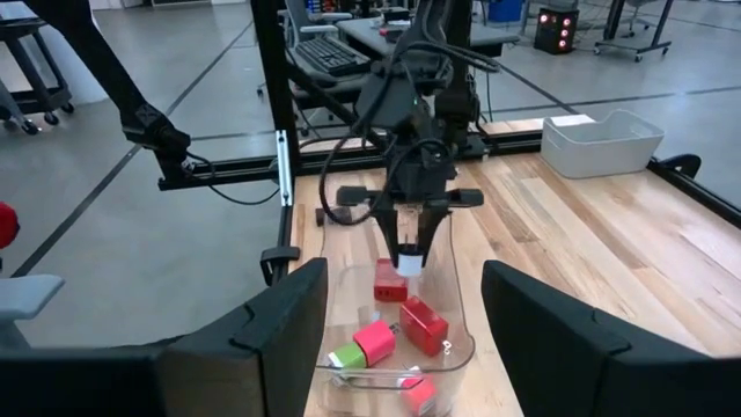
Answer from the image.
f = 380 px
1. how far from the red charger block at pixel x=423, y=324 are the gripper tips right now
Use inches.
13.3 inches
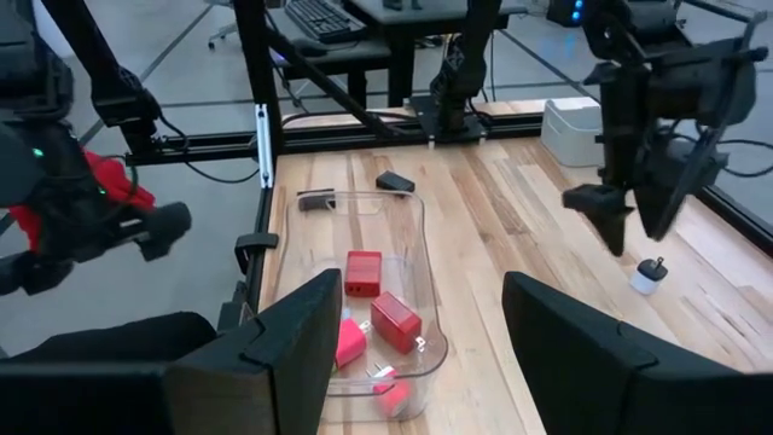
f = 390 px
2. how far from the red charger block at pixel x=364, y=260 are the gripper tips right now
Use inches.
16.2 inches
